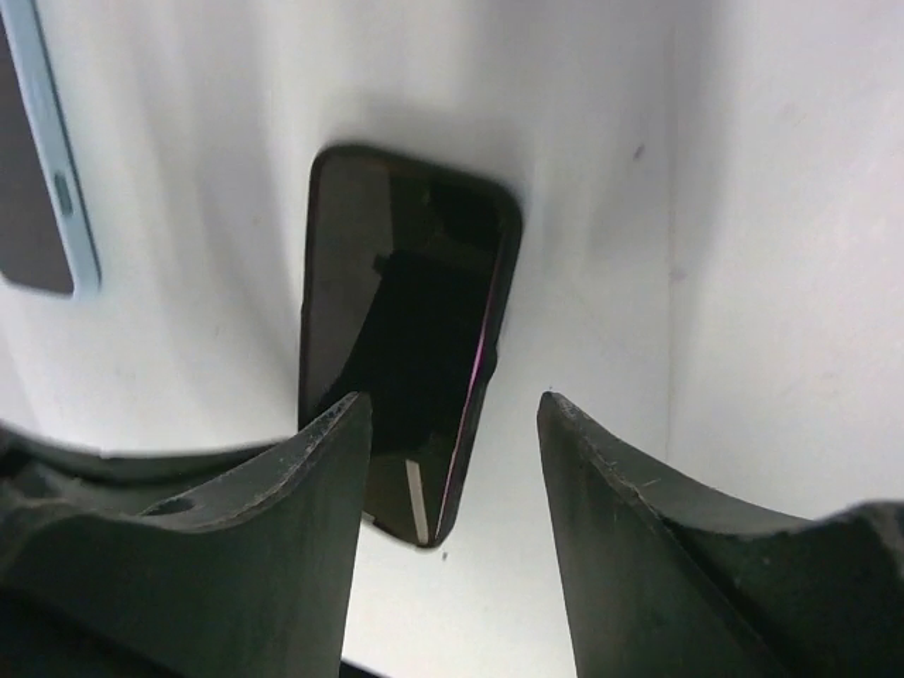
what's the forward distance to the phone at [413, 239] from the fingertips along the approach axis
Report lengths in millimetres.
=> Approx. 62 mm.
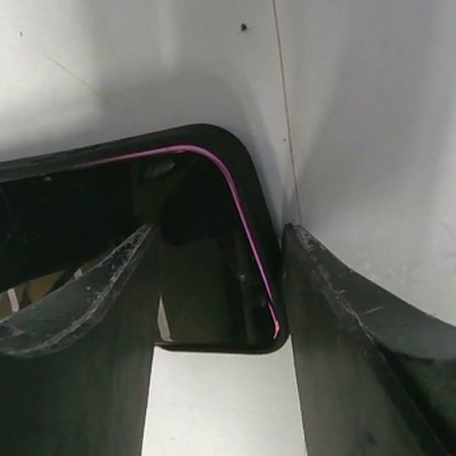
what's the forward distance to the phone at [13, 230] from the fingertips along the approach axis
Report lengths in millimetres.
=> Approx. 22 mm.
